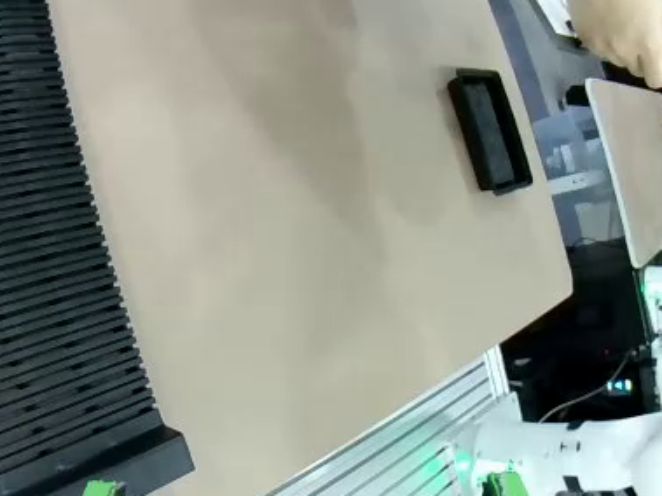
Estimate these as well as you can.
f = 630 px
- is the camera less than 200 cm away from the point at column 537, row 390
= No
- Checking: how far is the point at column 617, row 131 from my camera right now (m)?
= 1.92
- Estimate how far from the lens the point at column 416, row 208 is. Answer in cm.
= 77
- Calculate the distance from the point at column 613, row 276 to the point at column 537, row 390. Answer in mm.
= 794
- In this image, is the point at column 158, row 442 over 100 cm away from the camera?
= No
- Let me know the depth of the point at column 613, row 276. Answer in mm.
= 1958
